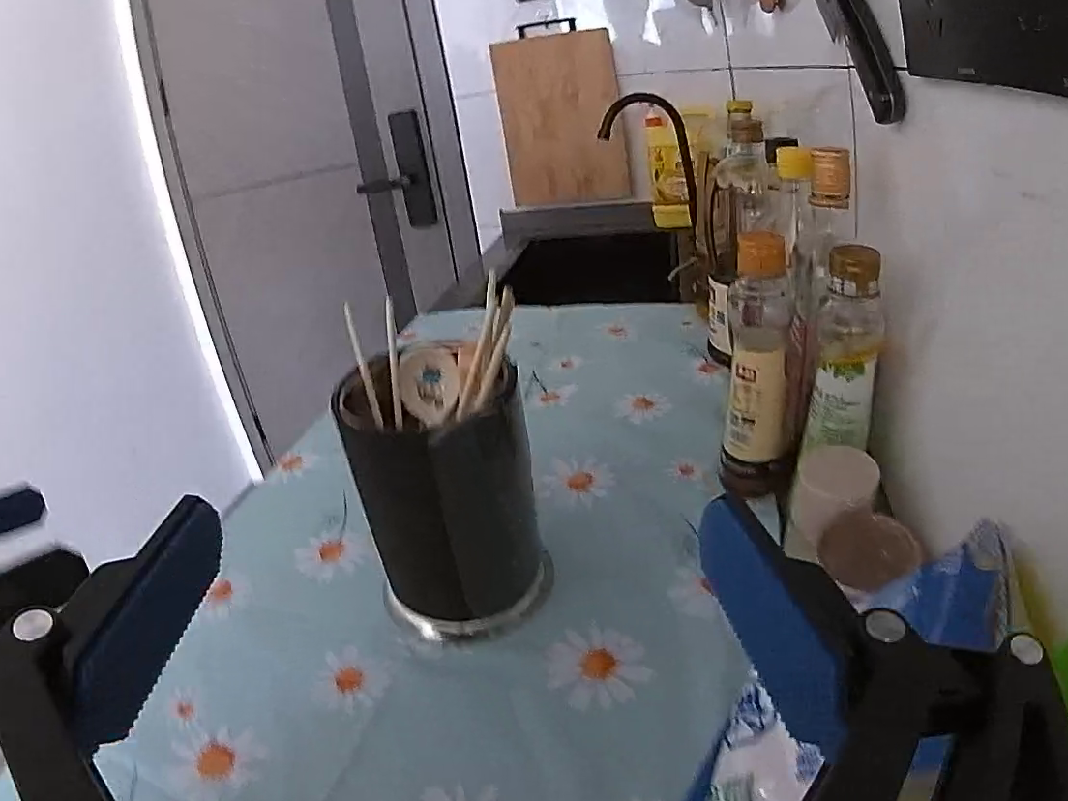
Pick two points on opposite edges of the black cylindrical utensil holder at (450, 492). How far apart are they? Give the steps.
Actual size ≈ 9.9 cm
Edges: (366, 511), (532, 484)
Apparent size = √((532 - 366)² + (511 - 484)²) = 168 px
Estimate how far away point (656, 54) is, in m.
1.056
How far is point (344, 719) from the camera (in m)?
0.299
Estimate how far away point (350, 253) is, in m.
1.523
